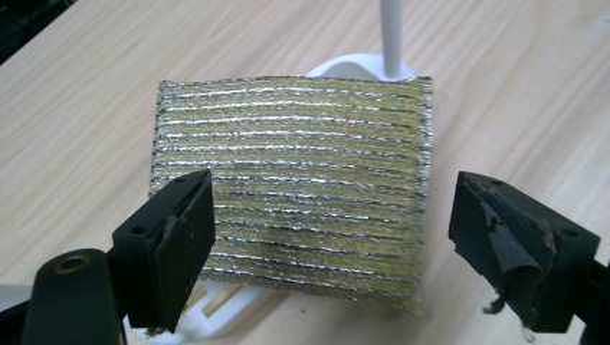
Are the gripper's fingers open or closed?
Open
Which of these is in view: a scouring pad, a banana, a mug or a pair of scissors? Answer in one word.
Pad
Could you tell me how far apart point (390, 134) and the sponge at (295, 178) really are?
approximately 4.0 cm
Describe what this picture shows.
A gold and silver striped scouring pad rests on a white plastic object on a light wooden surface, between the black fingers of a gripper.
